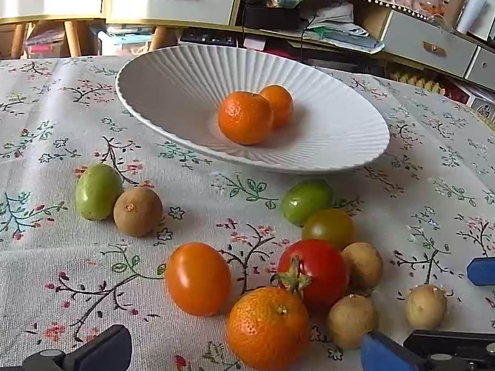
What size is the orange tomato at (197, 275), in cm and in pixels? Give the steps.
Actual size ≈ 3.3 cm
Edge pixels: (197, 242), (197, 316)
Size in the image = 316 - 242 = 74 px
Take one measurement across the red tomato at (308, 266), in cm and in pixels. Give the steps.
Actual size ≈ 3.5 cm
Edge pixels: (287, 249), (343, 295)
Size in the image = √((343 - 287)² + (295 - 249)²) = 72 px
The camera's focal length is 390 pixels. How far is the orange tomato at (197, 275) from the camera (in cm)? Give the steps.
Depth = focal length × actual size / size in the image = 390 × 3.3 / 74 = 17.4 cm
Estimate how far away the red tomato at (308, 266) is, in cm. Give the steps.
Depth = focal length × actual size / size in the image = 390 × 3.5 / 72 = 19.0 cm
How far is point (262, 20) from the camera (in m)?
1.056
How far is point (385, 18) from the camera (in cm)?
112.4
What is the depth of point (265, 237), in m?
0.231
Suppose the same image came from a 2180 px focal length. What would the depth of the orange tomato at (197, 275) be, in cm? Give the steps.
Depth = focal length × actual size / size in the image = 2180 × 3.3 / 74 = 97.2 cm
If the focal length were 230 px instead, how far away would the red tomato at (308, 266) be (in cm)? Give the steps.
Depth = focal length × actual size / size in the image = 230 × 3.5 / 72 = 11.2 cm
